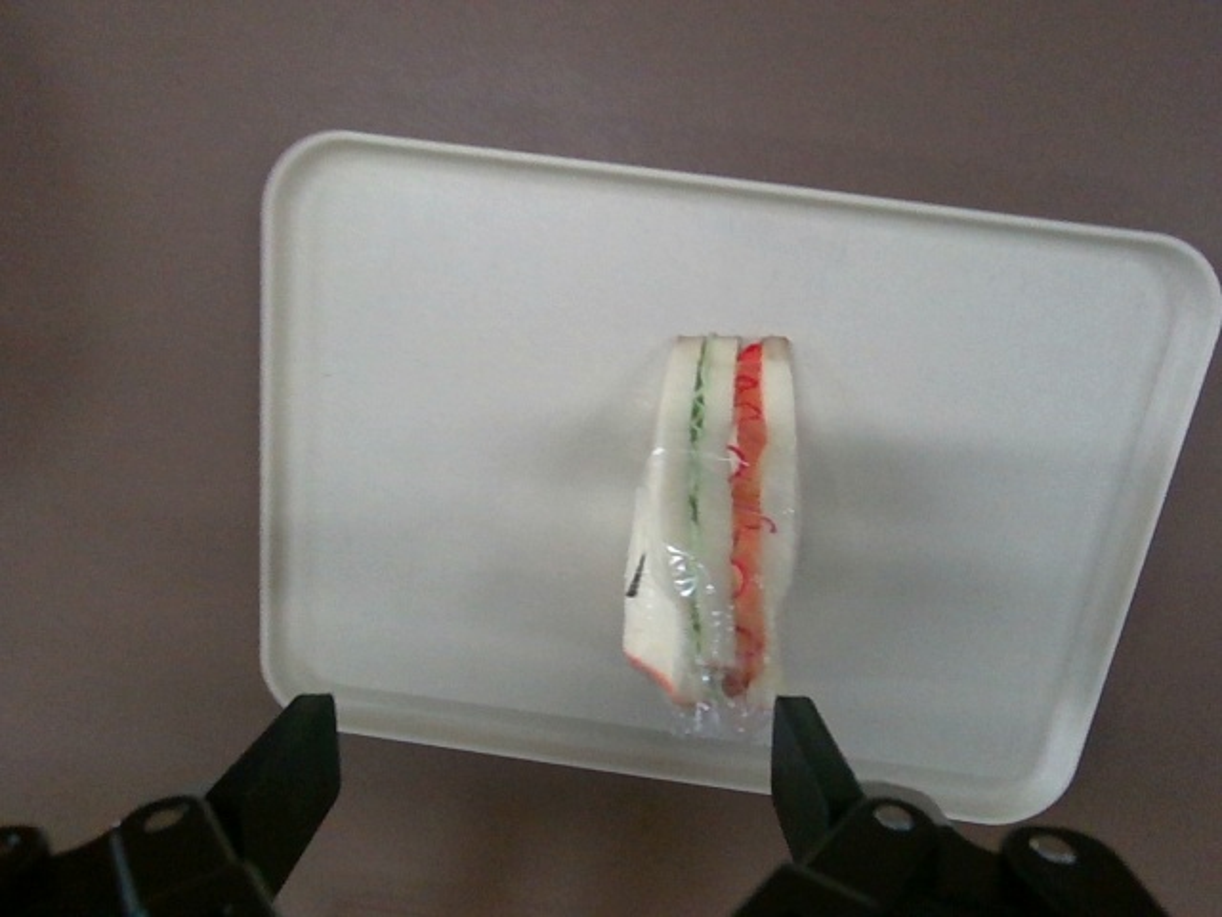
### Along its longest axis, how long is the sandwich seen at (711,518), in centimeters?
14.0 centimeters.

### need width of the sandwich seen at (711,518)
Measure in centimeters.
5.9 centimeters.

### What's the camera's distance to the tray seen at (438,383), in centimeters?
31.2 centimeters.

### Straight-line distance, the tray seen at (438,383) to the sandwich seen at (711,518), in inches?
5.2 inches.

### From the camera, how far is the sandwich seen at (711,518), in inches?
10.2 inches.

